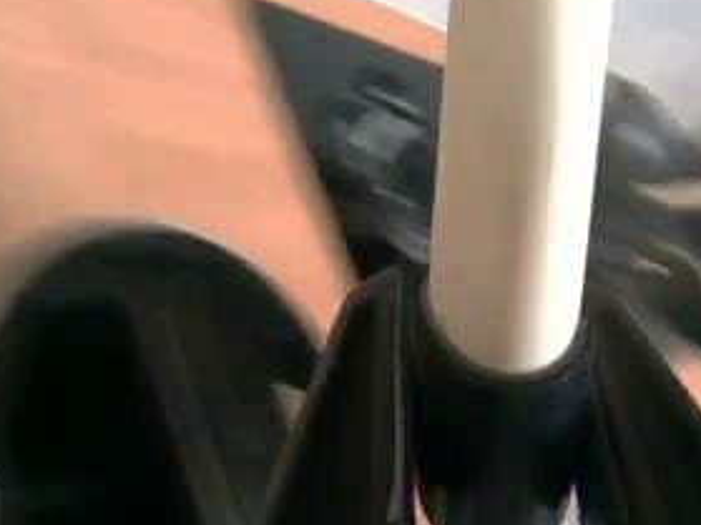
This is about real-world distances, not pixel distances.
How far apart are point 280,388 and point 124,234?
68 mm

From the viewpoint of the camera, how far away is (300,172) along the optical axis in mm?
686

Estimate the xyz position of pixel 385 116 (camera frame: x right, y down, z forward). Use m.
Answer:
(0.034, -0.135, 0.780)

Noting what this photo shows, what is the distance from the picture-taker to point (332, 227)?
67.7cm

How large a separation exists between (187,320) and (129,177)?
322 mm

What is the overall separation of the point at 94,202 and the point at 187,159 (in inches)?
3.86

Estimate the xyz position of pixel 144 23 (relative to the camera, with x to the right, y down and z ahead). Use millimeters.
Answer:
(-149, -174, 636)

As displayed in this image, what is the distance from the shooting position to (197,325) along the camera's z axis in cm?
25.5

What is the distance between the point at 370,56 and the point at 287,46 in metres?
0.108

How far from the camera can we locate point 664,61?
138.0 centimetres

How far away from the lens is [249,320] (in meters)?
0.273

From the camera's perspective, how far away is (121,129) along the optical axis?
22.38 inches

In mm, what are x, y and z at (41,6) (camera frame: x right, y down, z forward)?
(-199, -165, 567)

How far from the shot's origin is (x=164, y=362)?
0.786 feet

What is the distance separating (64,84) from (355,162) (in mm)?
258

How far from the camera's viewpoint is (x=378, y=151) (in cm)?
74.6

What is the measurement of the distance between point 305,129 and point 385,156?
0.084 metres

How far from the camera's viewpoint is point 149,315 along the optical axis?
0.243 metres
